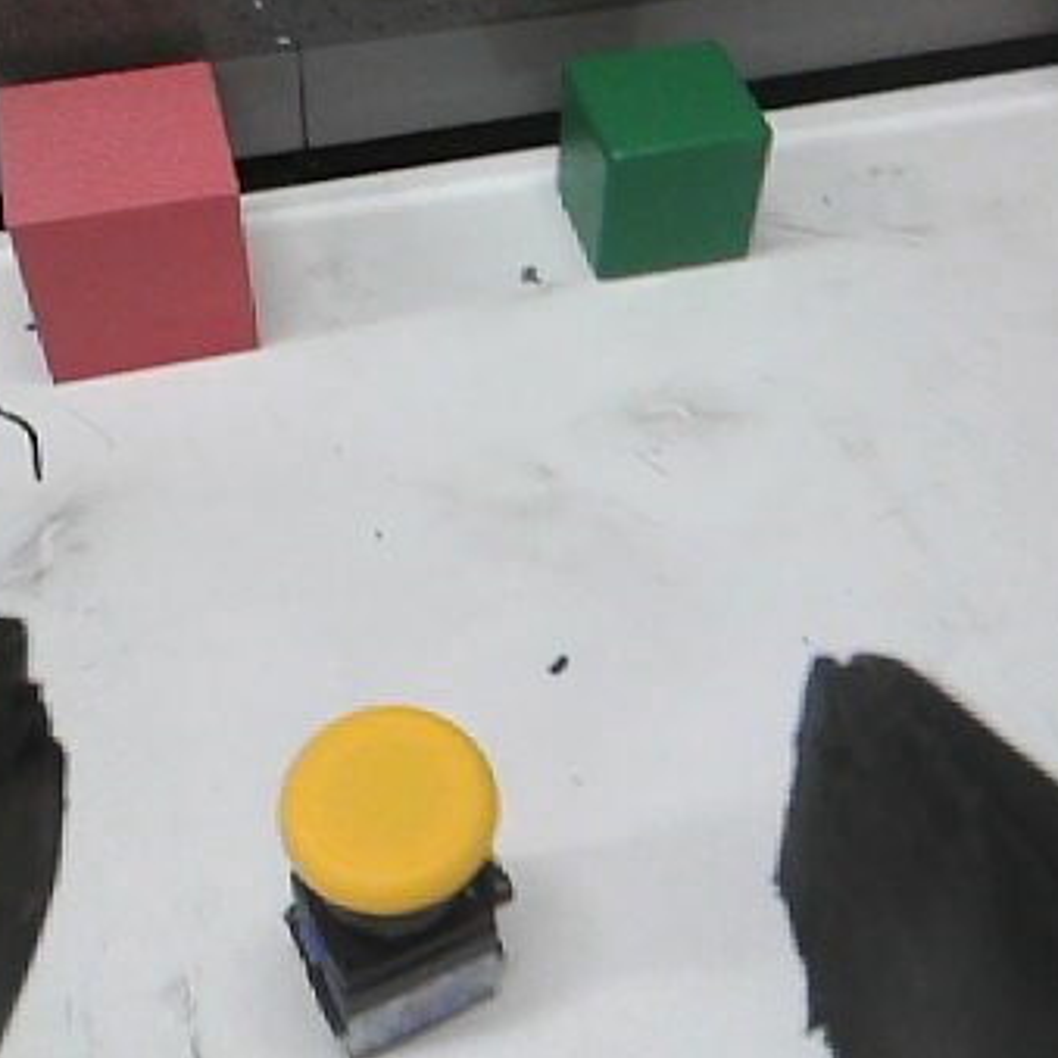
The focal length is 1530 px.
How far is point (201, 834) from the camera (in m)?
0.339
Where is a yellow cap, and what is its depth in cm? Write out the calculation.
Location: (385, 803)
Endpoints: (313, 887), (468, 733)
Size in the image = √((468 - 313)² + (887 - 733)²) = 218 px
True size ≈ 3.7 cm
Distance from the camera = focal length × true size / size in the image = 1530 × 3.7 / 218 = 26.0 cm
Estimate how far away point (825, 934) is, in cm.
10.5
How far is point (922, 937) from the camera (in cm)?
9.2
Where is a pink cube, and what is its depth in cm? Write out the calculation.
Location: (123, 220)
Endpoints: (104, 77), (145, 367)
Size in the image = √((145 - 104)² + (367 - 77)²) = 293 px
True size ≈ 8.1 cm
Distance from the camera = focal length × true size / size in the image = 1530 × 8.1 / 293 = 42.3 cm
